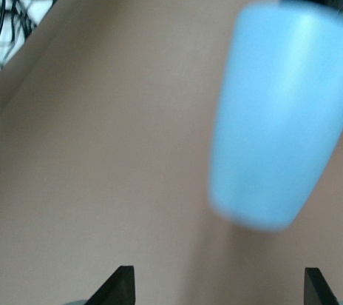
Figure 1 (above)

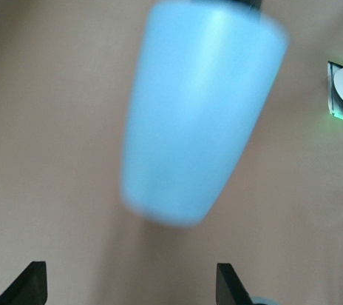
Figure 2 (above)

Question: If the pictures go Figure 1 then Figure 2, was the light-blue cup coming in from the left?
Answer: No.

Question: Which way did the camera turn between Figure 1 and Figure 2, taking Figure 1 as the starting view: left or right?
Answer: Right.

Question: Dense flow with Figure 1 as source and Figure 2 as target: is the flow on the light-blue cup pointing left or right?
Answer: Left.

